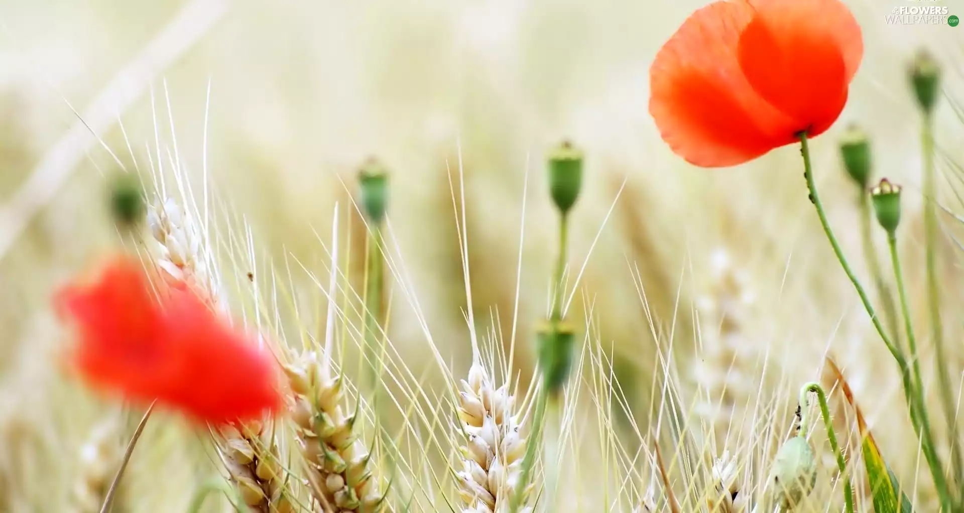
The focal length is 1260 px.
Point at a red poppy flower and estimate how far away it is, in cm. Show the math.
Location: (168, 348)
Edge pixels: (60, 294), (277, 406)
Span in pixels = √((277 − 60)² + (406 − 294)²) = 244 px
True span ≈ 5.4 cm
Distance from the camera = focal length × true span / span in pixels = 1260 × 5.4 / 244 = 27.9 cm
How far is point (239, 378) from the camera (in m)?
0.276
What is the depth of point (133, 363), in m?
0.273
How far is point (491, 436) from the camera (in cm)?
42.5
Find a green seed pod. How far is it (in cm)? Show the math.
Location: (565, 175)
Edge pixels: (564, 214), (566, 141)
Span in pixels = √((566 − 564)² + (214 − 141)²) = 73 px
True span ≈ 2.0 cm
Distance from the camera = focal length × true span / span in pixels = 1260 × 2.0 / 73 = 34.5 cm
